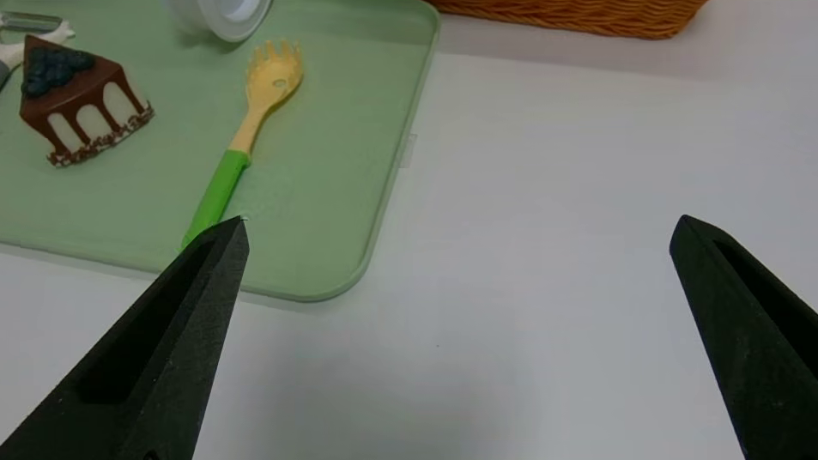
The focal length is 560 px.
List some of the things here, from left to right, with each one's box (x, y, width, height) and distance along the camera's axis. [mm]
- chocolate cake slice: [20, 35, 134, 132], 351 mm
- green spaghetti spoon: [182, 40, 122, 206], 394 mm

